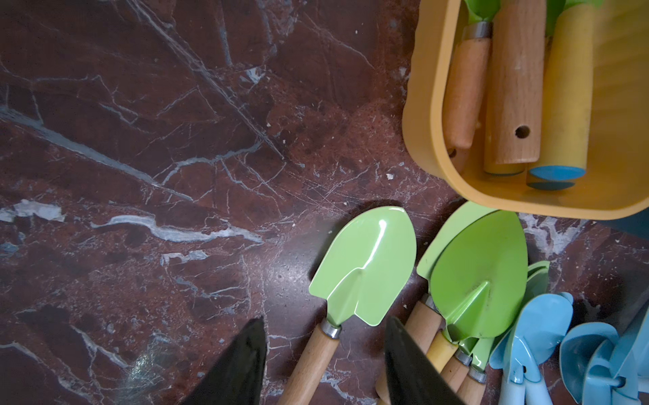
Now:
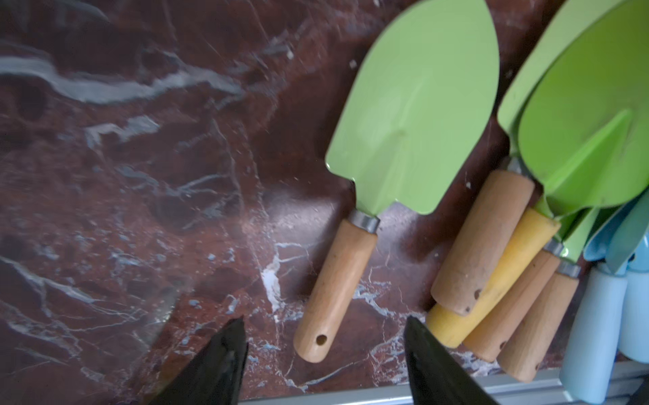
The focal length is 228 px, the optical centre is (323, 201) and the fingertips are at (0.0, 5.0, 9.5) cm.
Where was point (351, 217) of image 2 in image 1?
[322, 324]
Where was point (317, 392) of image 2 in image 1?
out of view
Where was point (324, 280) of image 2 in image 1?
[299, 369]
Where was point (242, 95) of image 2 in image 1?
[262, 243]
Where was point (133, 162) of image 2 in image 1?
[185, 275]
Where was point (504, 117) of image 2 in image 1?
[421, 271]
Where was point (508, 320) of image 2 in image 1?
out of view
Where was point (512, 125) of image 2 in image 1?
[427, 276]
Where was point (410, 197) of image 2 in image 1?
[363, 313]
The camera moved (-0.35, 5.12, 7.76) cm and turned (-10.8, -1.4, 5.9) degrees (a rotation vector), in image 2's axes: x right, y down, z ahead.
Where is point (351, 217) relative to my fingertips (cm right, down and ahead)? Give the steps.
In image 1: (322, 324)
Lens distortion: small, but non-square pixels can throw off triangulation
Estimated depth ≈ 12.9 cm
Right of the camera = (x − centre x) × depth / focal length = (351 − 323) × 12.9 / 228 = 1.6 cm
Down from the camera = (y − centre y) × depth / focal length = (217 − 201) × 12.9 / 228 = 0.9 cm
Offset = (right, down, depth) − fingertips = (1.6, 0.9, 12.9) − (0.0, 5.0, 9.5) = (1.6, -4.1, 3.4) cm
If I closed now, would that point be between the fingertips? no
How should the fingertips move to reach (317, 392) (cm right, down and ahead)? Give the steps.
In image 1: out of view, so can't triangulate
Estimated depth ≈ 20.1 cm
Right of the camera ≈ -0.5 cm
Down from the camera ≈ 15.9 cm
Offset = (right, down, depth) − fingertips = (-0.5, 15.9, 20.1) − (0.0, 5.0, 9.5) = (-0.5, 10.9, 10.6) cm
If I closed now, would that point be between the fingertips? no
